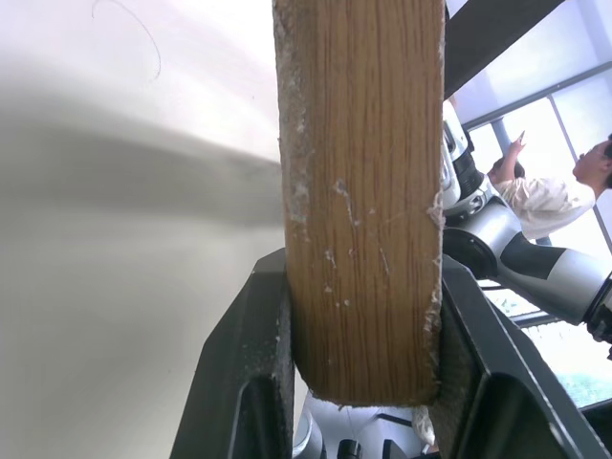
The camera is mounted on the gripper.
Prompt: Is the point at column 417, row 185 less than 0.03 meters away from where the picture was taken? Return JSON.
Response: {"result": false}

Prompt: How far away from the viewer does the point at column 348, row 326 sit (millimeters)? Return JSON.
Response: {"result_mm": 67}

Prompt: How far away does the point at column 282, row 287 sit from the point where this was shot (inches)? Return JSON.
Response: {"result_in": 2.8}

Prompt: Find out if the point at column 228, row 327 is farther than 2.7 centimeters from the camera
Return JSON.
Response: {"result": true}

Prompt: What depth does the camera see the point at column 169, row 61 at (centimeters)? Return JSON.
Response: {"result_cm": 25.0}

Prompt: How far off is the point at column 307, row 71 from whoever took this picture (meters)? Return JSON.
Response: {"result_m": 0.063}

